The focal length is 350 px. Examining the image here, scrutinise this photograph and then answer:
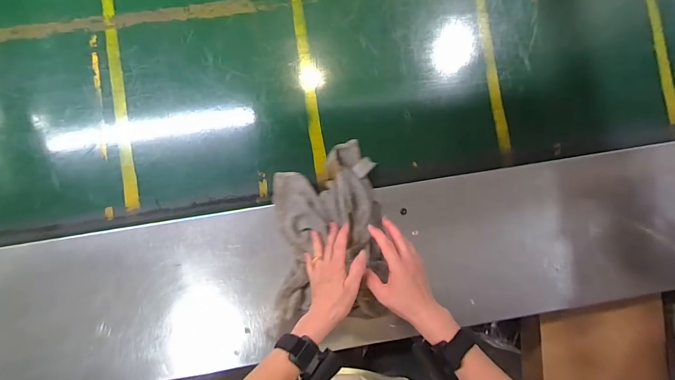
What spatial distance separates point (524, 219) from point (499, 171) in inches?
3.79

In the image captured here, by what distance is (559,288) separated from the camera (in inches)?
23.74

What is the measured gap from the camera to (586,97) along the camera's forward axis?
67.4 centimetres

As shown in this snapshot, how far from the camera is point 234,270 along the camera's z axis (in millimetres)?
599

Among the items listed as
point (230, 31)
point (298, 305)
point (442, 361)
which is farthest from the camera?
point (230, 31)

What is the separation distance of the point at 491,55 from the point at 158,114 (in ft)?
2.075

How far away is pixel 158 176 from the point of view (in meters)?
0.627

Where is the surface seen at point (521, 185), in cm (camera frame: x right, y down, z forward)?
(32.9, -0.8, 61.9)

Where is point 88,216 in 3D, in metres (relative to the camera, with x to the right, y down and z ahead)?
(-0.437, 0.047, 0.606)

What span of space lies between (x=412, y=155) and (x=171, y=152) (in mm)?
443

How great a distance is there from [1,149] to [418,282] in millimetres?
768

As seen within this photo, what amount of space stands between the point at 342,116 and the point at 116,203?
0.435 metres

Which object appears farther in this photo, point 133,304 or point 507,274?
point 507,274

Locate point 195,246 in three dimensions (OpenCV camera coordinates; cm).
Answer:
(-24.4, 9.7, 59.6)

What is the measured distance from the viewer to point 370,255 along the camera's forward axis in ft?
1.888

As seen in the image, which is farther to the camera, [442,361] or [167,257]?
[167,257]

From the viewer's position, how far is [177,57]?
631 mm

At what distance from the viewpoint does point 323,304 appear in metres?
0.476

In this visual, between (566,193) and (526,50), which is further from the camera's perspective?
(526,50)

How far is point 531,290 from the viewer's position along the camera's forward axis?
628 mm

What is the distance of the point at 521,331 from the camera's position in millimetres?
785

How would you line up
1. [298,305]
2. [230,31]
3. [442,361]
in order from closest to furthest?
[442,361], [298,305], [230,31]

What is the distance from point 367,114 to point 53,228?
598 millimetres
